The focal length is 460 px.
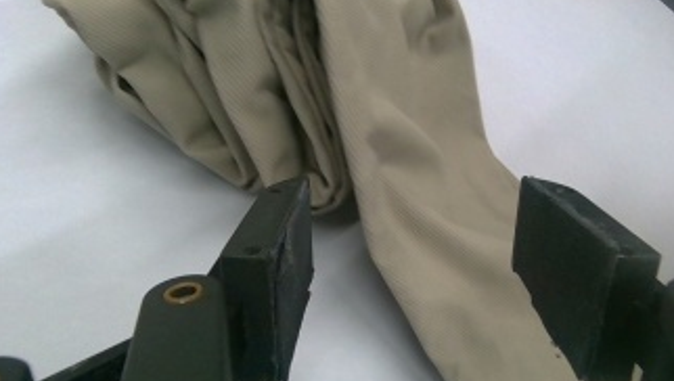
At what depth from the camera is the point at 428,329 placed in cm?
16.2

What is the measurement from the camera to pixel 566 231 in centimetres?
8.4

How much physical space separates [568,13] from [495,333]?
0.878 feet

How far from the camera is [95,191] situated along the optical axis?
161 mm

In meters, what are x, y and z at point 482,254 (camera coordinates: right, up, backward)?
(0.060, -0.026, -0.183)

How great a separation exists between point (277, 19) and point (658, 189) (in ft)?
0.809

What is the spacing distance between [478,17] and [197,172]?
0.209 meters

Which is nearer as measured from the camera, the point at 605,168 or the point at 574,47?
the point at 605,168

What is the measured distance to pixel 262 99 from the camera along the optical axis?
0.146m

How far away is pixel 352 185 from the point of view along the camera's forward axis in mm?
167

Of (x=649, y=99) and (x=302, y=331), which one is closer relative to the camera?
(x=302, y=331)

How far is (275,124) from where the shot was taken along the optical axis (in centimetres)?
15.0

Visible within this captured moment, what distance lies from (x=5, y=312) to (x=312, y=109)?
0.356 ft

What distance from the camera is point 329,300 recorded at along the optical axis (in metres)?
0.166

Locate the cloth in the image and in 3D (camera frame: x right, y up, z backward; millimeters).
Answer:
(417, 197), at (32, -3, -181)

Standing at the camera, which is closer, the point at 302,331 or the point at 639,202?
the point at 302,331

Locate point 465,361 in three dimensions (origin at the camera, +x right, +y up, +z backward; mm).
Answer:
(48, -64, -165)

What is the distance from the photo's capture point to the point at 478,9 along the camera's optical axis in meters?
0.292
